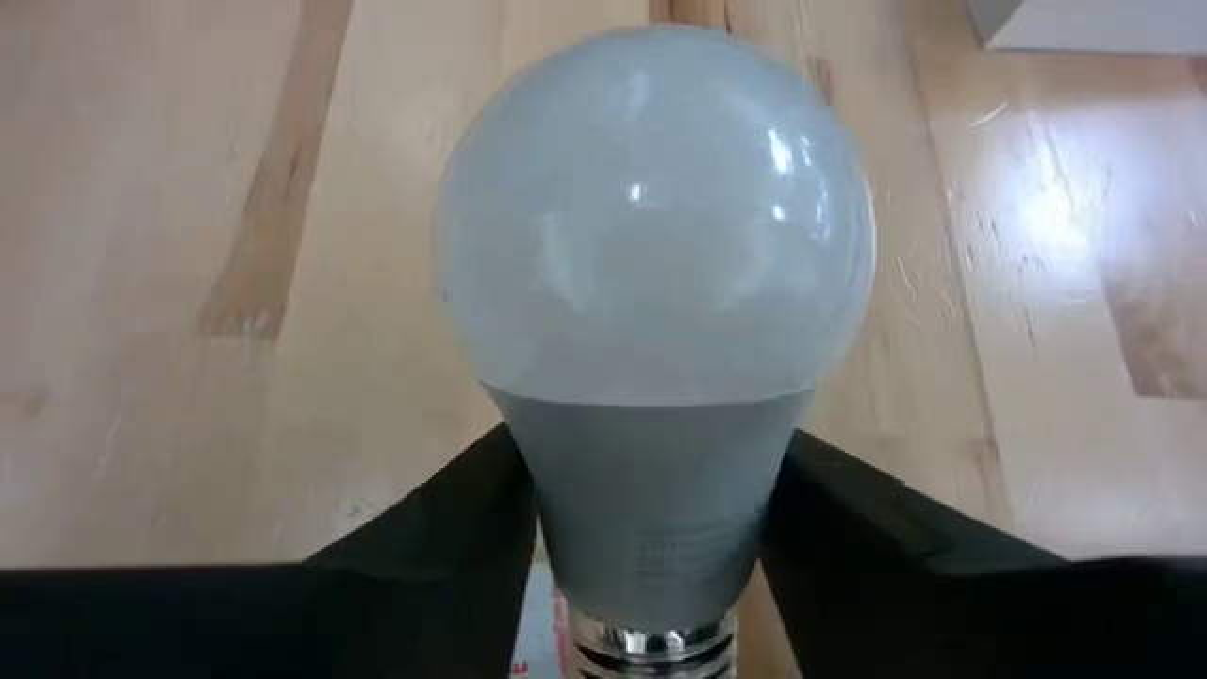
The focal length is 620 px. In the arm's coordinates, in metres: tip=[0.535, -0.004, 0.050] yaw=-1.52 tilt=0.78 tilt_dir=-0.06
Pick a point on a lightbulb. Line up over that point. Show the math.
Lightbulb: pixel (649, 283)
Going straight down, the gripper lands at: (657, 440)
Offset right in the image ≈ -0.011 m
Offset up in the image ≈ 0.005 m
Image right, in the arm's axes = (cos(yaw), sin(yaw)) = (cos(-1.52), sin(-1.52)) = (0.051, -0.999)
Image up, in the arm's axes = (-sin(yaw), cos(yaw)) = (0.999, 0.051)
Move = offset right × image right + offset up × image up = -0.011 × (0.051, -0.999) + 0.005 × (0.999, 0.051) = (0.004, 0.011) m
Goal = tip + move = (0.535, -0.004) + (0.004, 0.011) = (0.539, 0.007) m
Distance to move = √(0.004² + 0.011²) = 0.012 m
Lined up before moving (within 0.02 m)? 0.012 < 0.02, so yes
